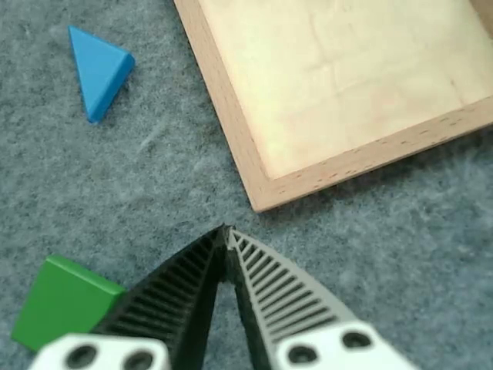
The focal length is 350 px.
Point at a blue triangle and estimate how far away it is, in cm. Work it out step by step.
Position in the image: (101, 68)
Opposite edges: (78, 75), (134, 63)
Size in pixels = √((134 - 78)² + (75 - 63)²) = 57 px
True size ≈ 2.4 cm
Distance from the camera = focal length × true size / size in pixels = 350 × 2.4 / 57 = 14.7 cm
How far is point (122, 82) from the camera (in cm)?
15.3
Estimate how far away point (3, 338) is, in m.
0.145
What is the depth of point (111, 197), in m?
0.149
